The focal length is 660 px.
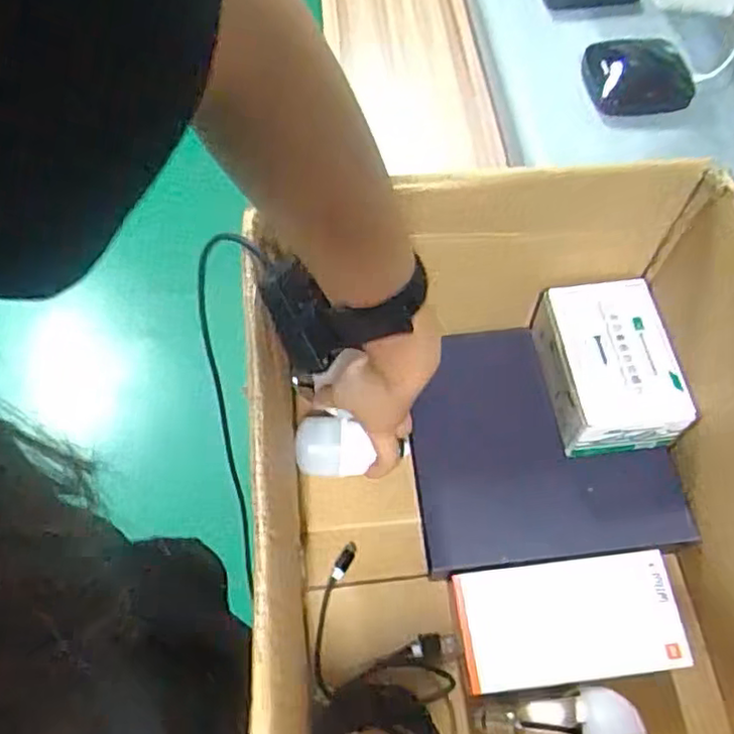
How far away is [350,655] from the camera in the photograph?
0.505 m

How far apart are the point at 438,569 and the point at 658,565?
165mm

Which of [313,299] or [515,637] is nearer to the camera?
[313,299]

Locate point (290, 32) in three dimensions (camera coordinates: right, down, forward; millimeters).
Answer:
(-32, -139, 273)

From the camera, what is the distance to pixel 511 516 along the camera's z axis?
512 millimetres

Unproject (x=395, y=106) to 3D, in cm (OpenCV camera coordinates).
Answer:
(6.6, -59.8, 150.7)

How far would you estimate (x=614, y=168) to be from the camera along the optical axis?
427mm

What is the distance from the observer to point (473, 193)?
1.442 ft

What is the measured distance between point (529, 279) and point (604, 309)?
0.063 meters

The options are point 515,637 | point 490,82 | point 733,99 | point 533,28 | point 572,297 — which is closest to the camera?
point 515,637

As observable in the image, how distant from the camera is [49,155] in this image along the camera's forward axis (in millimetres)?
331

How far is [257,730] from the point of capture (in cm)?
28.8

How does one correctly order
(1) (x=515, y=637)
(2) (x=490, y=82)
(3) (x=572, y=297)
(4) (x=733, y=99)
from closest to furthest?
(1) (x=515, y=637)
(3) (x=572, y=297)
(4) (x=733, y=99)
(2) (x=490, y=82)

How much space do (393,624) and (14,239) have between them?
383 mm

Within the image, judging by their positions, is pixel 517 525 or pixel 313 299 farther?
pixel 517 525

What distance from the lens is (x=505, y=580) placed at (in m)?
0.487

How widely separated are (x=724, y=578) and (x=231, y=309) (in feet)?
1.359

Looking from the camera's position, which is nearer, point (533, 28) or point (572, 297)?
point (572, 297)

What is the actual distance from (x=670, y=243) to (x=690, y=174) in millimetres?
62

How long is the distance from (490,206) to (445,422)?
0.185 m

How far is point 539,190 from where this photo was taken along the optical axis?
44.2 cm

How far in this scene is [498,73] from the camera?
133.2 cm

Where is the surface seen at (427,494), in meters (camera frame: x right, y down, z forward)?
(0.048, 0.101, 0.521)
